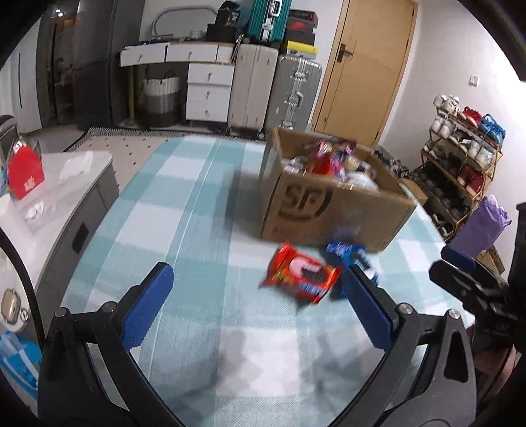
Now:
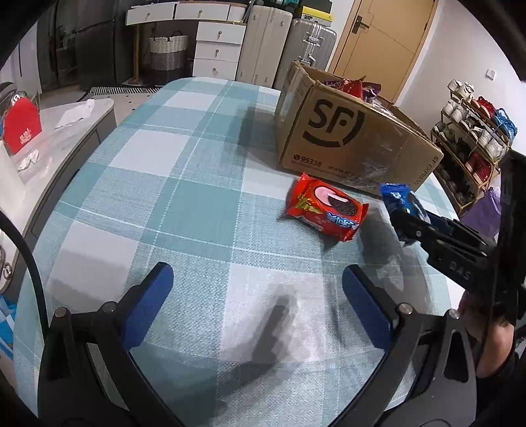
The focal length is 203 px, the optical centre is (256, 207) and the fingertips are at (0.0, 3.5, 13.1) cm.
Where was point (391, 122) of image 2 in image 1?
[357, 193]
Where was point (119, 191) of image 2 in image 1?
[126, 265]
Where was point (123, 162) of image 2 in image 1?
[126, 237]
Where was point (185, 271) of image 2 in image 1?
[187, 332]
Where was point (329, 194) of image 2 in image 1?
[302, 265]
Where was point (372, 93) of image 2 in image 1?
[347, 151]
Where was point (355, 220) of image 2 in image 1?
[324, 287]
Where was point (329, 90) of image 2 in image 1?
[297, 175]
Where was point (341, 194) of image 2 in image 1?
[314, 261]
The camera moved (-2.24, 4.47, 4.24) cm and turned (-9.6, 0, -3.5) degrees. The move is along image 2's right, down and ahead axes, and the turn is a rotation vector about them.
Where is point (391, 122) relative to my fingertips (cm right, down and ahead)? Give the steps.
Same point in image 1: (357, 193)
Lens distortion: too large to triangulate
Depth ≈ 16.8 cm
Right of the camera ≈ 14.4 cm
Down from the camera ≈ -9.1 cm
Offset = (right, down, depth) - fingertips = (14.4, -9.1, 16.8) - (0.0, 3.5, 13.1) = (14.4, -12.6, 3.7) cm
Is that point where the fingertips would close? no
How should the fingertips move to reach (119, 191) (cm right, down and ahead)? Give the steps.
Same point in image 1: (126, 265)
Lens distortion: too large to triangulate
Depth ≈ 17.7 cm
Right of the camera ≈ -14.4 cm
Down from the camera ≈ -1.7 cm
Offset = (right, down, depth) - fingertips = (-14.4, -1.7, 17.7) - (0.0, 3.5, 13.1) = (-14.4, -5.2, 4.6) cm
Is that point where the fingertips would close? no
